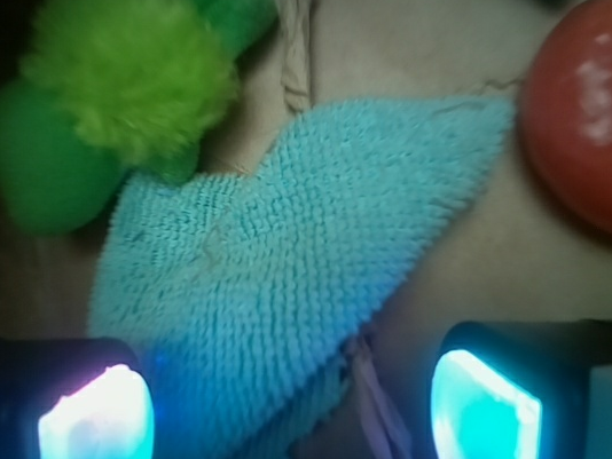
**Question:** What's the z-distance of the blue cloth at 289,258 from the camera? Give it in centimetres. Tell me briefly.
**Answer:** The range from the camera to the blue cloth at 289,258 is 8.5 centimetres.

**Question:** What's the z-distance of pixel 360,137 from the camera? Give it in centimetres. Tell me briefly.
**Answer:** The range from the camera to pixel 360,137 is 8.8 centimetres.

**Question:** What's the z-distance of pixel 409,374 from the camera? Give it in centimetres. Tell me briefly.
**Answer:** The range from the camera to pixel 409,374 is 10.4 centimetres.

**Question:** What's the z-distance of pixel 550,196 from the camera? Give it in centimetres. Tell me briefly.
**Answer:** The range from the camera to pixel 550,196 is 10.5 centimetres.

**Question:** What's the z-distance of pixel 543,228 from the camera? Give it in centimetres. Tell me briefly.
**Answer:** The range from the camera to pixel 543,228 is 10.5 centimetres.

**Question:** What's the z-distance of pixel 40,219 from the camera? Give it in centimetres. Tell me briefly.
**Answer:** The range from the camera to pixel 40,219 is 8.7 centimetres.

